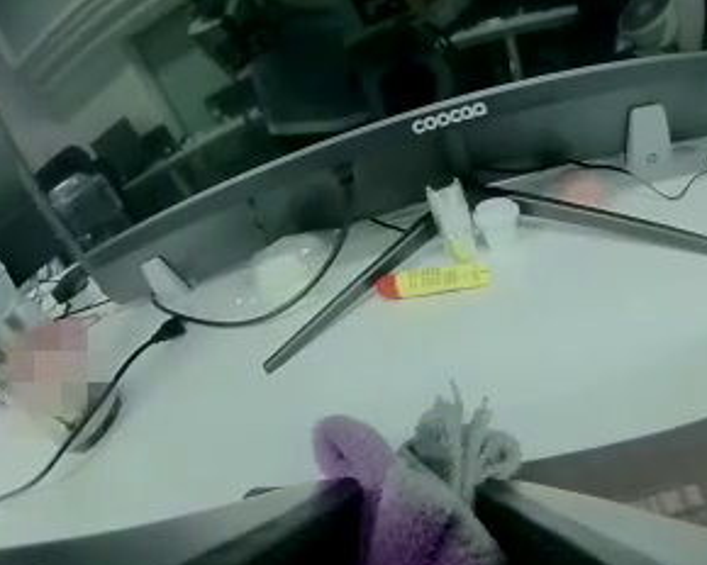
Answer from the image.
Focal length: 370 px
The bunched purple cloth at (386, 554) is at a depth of eight centimetres.
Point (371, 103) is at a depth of twenty centimetres.
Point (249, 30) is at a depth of eighteen centimetres.
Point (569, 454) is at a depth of thirteen centimetres.
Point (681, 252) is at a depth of eighteen centimetres.
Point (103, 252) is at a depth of twenty-nine centimetres.
